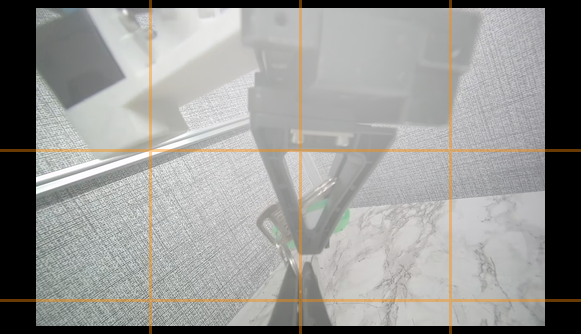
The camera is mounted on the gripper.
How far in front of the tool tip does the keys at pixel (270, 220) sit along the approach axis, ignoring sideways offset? 2.2 cm.
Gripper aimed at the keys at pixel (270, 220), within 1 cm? No.
